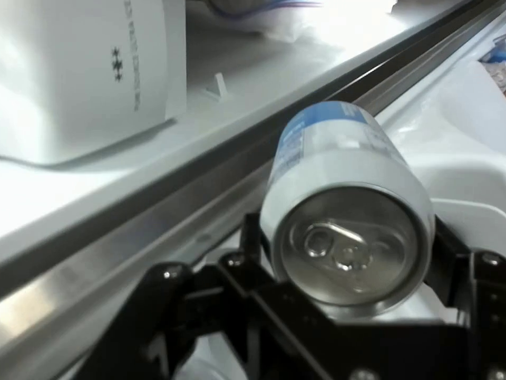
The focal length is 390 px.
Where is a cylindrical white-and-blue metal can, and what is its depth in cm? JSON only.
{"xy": [343, 174], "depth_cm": 13.8}
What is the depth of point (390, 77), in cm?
56.2
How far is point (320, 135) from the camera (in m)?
0.164
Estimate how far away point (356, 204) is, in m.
0.141
